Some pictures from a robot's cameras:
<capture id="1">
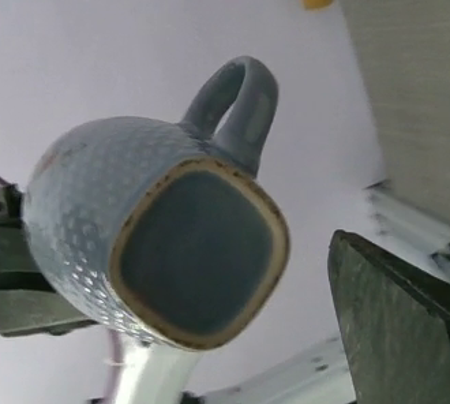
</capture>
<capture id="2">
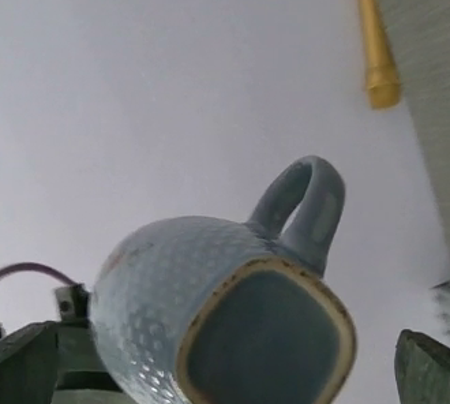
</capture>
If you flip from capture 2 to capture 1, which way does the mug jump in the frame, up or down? Up.
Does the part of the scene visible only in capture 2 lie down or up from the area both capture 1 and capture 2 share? Up.
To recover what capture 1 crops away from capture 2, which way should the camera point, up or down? Up.
